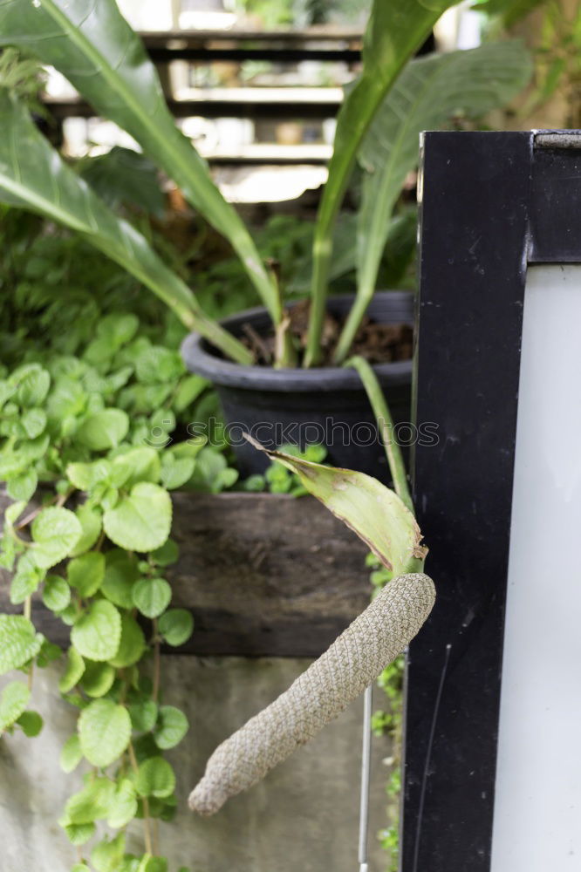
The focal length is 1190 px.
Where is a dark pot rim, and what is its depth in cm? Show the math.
Position in the image: (292, 378)
Edge pixels: (186, 365), (409, 360)
Size in pixels = sqrt((409 - 186)^2 + (365 - 360)^2) = 223 px
Physical size: about 24.5 cm
Distance = focal length * physical size / size in pixels = 1190 * 24.5 / 223 = 130.7 cm
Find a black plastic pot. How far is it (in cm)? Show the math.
Position in the image: (307, 394)
Edge pixels: (190, 371), (410, 394)
Size in pixels = sqrt((410 - 190)^2 + (394 - 371)^2) = 221 px
Physical size: about 24.9 cm
Distance = focal length * physical size / size in pixels = 1190 * 24.9 / 221 = 134.1 cm
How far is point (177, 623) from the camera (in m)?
1.333
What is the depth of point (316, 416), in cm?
134.0
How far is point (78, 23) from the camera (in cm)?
128.7
